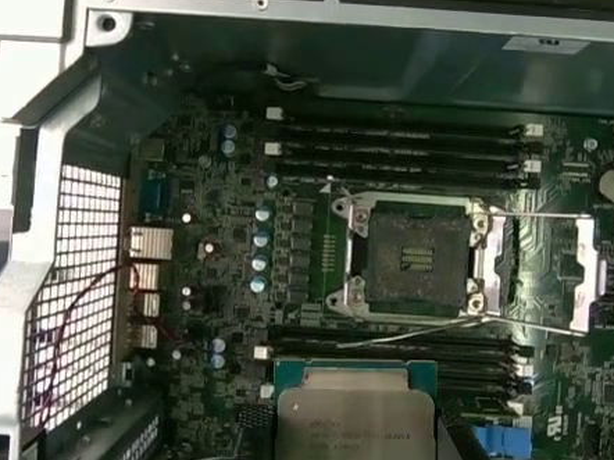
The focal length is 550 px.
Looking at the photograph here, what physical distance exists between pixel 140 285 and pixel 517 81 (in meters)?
0.220

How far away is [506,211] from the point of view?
0.984 ft

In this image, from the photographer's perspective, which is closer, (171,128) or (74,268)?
(74,268)

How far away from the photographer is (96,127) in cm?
22.2

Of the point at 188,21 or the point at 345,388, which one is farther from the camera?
the point at 188,21

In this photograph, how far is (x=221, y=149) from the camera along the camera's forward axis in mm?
319

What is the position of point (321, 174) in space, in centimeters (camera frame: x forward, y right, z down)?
(32.5, 0.9, -3.3)

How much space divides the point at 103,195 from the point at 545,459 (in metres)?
0.289

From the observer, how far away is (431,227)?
321 mm

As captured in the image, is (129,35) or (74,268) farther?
(74,268)

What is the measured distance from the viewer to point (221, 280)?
328 mm

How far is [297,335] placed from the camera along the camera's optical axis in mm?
324

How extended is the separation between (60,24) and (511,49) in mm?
164

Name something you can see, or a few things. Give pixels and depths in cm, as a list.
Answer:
- cpu [356,442]: 15.0 cm

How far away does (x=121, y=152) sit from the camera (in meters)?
0.279

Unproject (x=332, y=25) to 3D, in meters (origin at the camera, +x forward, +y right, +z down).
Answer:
(0.179, 0.008, -0.067)

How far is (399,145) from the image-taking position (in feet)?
1.059

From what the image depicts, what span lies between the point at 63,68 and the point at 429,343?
23.9 centimetres
